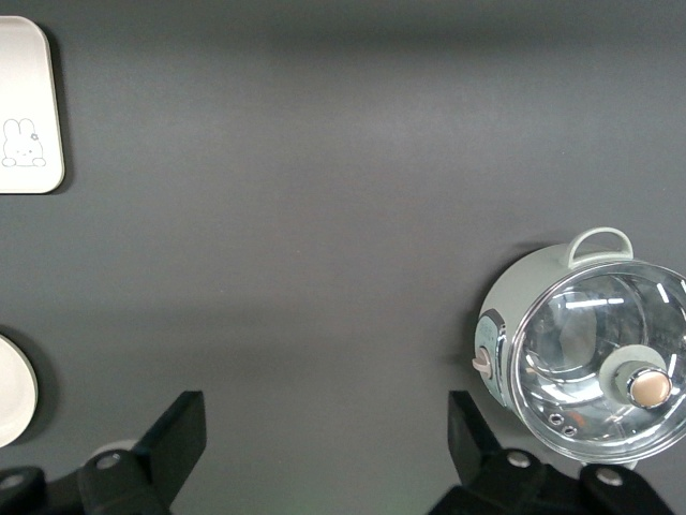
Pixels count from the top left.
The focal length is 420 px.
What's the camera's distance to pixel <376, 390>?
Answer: about 24.2 in
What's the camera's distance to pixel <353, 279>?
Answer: about 23.0 in
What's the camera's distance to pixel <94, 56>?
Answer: about 21.1 in
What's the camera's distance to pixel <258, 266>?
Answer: about 22.9 in
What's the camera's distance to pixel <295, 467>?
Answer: about 25.1 in
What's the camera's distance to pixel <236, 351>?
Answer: about 23.8 in
